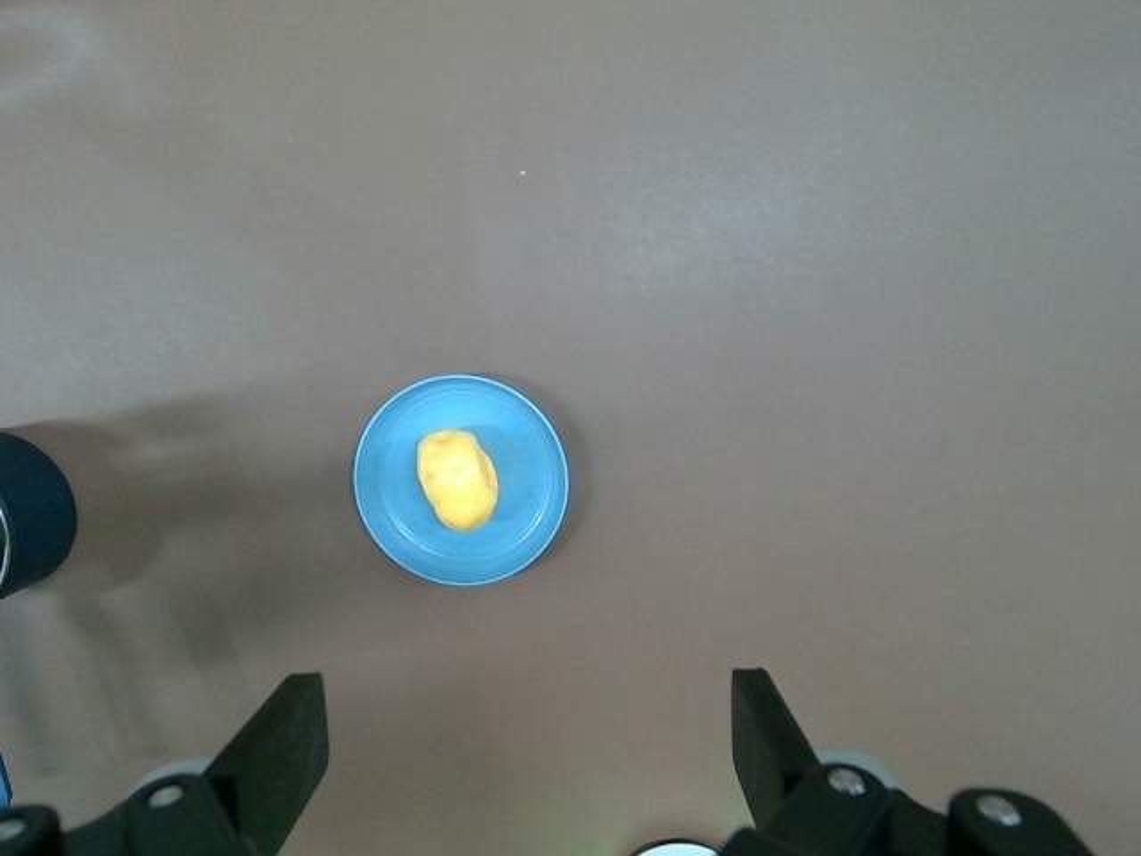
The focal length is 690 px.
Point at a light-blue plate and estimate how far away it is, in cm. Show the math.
Location: (508, 427)
Endpoints: (355, 479), (567, 479)
Apparent size = 567 - 355 = 212 px
Actual size ≈ 19.5 cm
Depth = focal length * actual size / apparent size = 690 * 19.5 / 212 = 63.5 cm
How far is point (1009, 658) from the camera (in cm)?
66.4
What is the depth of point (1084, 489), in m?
0.64
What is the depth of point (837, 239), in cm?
60.9
